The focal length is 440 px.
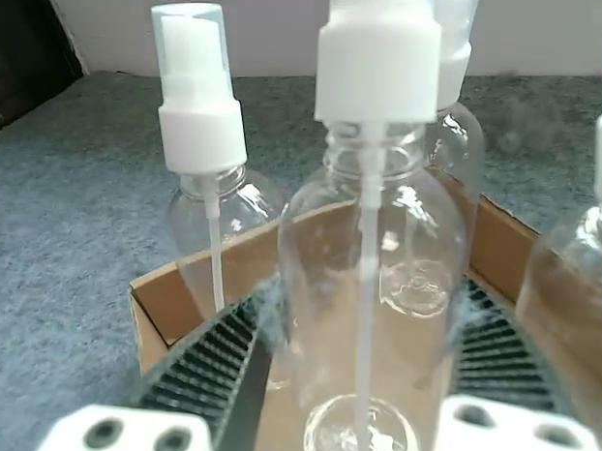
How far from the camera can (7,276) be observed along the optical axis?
0.270m

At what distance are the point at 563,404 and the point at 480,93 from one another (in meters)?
0.305

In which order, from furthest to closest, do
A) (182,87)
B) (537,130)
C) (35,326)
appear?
1. (537,130)
2. (35,326)
3. (182,87)

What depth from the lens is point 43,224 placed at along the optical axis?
1.002 feet

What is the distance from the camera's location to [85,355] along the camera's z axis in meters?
0.215

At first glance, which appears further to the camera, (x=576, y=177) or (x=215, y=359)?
(x=576, y=177)

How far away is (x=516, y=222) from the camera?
18.1cm

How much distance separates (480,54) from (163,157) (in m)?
0.269

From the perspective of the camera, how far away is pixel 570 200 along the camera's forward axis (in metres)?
0.240

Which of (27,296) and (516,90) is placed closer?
(27,296)

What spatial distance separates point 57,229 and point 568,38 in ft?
1.292

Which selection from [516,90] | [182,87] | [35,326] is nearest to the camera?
[182,87]

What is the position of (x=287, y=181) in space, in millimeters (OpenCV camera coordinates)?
(-9, -30, 296)

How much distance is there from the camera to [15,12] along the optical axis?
0.439 m

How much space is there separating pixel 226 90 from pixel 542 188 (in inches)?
7.99

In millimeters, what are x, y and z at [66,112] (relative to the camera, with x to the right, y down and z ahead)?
(-240, -115, 446)

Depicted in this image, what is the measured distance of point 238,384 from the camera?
0.306ft

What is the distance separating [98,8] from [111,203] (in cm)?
26.1

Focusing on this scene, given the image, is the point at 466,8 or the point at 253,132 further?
the point at 253,132

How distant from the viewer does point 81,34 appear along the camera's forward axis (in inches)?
18.91

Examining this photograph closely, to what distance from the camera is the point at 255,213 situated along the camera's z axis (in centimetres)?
14.7

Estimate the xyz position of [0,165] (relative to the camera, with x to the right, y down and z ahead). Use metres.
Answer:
(-0.264, -0.052, 0.383)

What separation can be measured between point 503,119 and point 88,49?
1.447 ft
